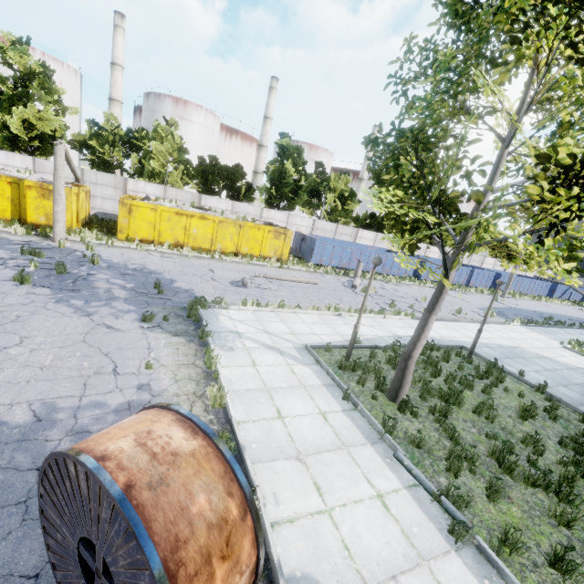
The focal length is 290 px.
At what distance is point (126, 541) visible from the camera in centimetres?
202

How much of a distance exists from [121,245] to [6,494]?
51.6 feet

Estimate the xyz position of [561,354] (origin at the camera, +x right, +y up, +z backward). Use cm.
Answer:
(1432, -332, -1551)

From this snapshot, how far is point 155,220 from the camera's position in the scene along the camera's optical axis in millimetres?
18719

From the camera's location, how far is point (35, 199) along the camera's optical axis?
16.1 m

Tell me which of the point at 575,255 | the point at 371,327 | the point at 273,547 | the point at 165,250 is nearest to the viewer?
the point at 273,547

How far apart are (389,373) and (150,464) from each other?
8.09 meters

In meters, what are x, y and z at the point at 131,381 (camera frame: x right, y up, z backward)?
(-3.41, -1.92, -6.22)

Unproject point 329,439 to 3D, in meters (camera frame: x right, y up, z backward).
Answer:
(0.76, -2.97, -5.88)

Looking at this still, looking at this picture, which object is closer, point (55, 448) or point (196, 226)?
point (55, 448)

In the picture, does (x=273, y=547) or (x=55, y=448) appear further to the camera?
(x=55, y=448)

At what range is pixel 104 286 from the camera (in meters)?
10.9

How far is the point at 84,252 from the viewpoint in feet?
47.3

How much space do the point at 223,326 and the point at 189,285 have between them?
4272 millimetres

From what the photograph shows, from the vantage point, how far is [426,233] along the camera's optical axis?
5.17 meters

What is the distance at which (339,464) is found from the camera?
17.5 ft

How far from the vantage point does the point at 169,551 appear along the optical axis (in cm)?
197

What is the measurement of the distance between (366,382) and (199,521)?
6781 mm

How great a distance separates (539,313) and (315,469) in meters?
31.4

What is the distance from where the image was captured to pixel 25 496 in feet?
12.3

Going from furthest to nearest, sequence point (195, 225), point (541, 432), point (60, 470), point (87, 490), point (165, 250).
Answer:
point (195, 225) → point (165, 250) → point (541, 432) → point (60, 470) → point (87, 490)

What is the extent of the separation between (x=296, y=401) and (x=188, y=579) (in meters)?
4.93

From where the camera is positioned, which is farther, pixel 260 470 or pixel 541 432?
pixel 541 432
